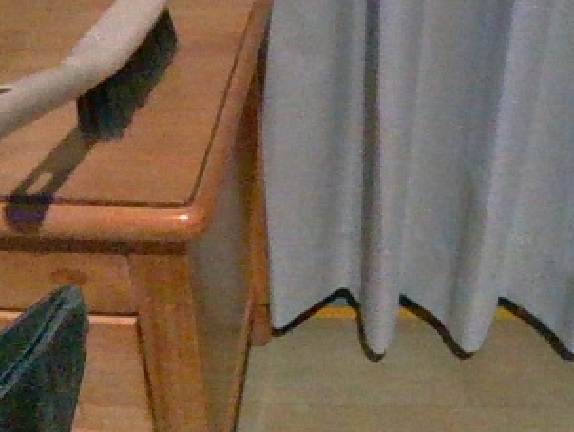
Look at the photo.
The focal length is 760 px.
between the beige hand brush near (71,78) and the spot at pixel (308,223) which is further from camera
The spot at pixel (308,223)
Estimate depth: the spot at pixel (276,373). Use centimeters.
Approximately 106 cm
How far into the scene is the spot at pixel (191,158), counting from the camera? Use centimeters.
Approximately 50 cm
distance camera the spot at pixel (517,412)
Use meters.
Approximately 1.00 m
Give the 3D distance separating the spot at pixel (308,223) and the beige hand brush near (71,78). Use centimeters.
Approximately 59 cm
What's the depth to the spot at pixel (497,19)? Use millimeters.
Approximately 788 mm
